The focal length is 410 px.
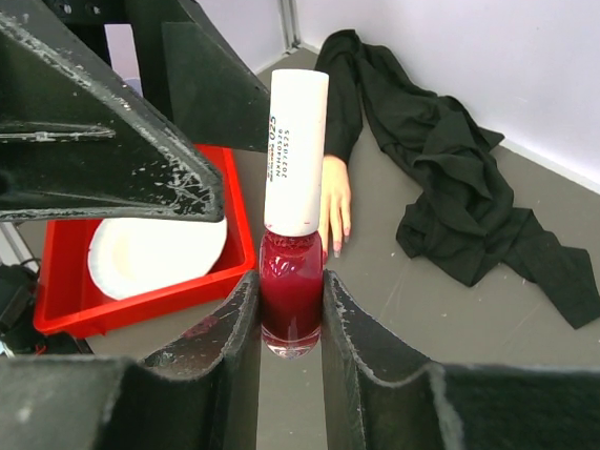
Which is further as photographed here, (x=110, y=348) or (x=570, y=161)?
(x=570, y=161)

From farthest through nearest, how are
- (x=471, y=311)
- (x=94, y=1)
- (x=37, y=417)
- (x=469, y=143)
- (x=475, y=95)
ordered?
(x=475, y=95), (x=469, y=143), (x=471, y=311), (x=94, y=1), (x=37, y=417)

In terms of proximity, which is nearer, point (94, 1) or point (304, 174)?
point (304, 174)

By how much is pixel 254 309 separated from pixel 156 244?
0.563 metres

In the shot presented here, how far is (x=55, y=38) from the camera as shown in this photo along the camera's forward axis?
104mm

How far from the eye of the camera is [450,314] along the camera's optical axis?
546 mm

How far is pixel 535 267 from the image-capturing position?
55.8cm

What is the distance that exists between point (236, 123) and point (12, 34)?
93 millimetres

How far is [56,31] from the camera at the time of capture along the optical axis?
10.5 centimetres

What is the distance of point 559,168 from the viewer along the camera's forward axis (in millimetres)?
669

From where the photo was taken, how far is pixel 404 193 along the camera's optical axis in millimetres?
675

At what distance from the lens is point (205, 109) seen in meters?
0.184

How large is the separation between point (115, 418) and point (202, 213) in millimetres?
89

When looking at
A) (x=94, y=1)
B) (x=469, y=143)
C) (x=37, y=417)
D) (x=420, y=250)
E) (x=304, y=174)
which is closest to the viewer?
(x=37, y=417)

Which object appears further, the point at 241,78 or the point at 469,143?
the point at 469,143

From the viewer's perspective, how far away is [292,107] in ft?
0.343

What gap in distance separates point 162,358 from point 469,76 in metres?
0.774

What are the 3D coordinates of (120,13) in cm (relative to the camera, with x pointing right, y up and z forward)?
(-7.6, 9.0, 17.4)

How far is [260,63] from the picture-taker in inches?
39.77

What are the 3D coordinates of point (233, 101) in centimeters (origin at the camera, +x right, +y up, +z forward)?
(-2.9, 5.3, 17.8)

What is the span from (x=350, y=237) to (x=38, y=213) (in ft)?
1.768

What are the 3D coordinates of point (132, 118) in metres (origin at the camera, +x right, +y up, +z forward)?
(-0.044, 0.028, 0.108)

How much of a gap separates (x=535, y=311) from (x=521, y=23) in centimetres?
41.9
